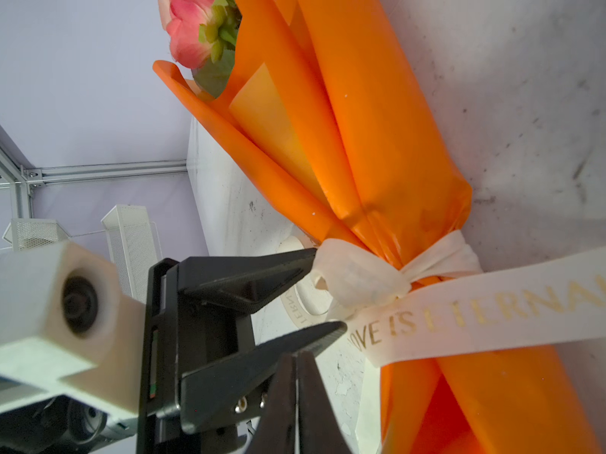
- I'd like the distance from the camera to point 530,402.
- Approx. 0.094 m.
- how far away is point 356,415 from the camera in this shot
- Approx. 0.253 m.
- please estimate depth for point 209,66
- Approx. 0.239 m.
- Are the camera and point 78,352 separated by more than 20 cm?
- No.
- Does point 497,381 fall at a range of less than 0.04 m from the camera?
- No.
